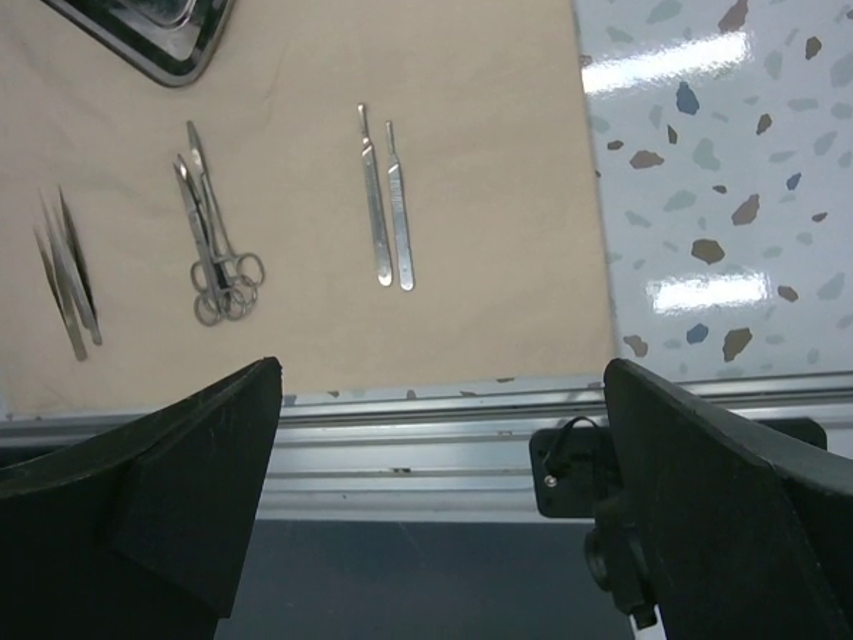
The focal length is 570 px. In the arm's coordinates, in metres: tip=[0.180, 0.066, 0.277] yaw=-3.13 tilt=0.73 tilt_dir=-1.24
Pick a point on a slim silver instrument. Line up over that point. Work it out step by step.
Slim silver instrument: pixel (396, 181)
Going straight down, the gripper lands at: (546, 262)
Error right in the image ≈ -0.111 m
Error up in the image ≈ 0.057 m
Image right, in the arm's axes = (cos(yaw), sin(yaw)) = (cos(-3.13), sin(-3.13)) = (-1.000, -0.012)
Image up, in the arm's axes = (-sin(yaw), cos(yaw)) = (0.012, -1.000)
Move = error right · image right + error up · image up = -0.111 · (-1.000, -0.012) + 0.057 · (0.012, -1.000) = (0.112, -0.056) m
Target = tip + move = (0.180, 0.066) + (0.112, -0.056) = (0.292, 0.010) m
Length of the move = √(0.112² + (-0.056)²) = 0.125 m
Lined up before moving (within 0.02 m)? 0.125 ≥ 0.02, so no
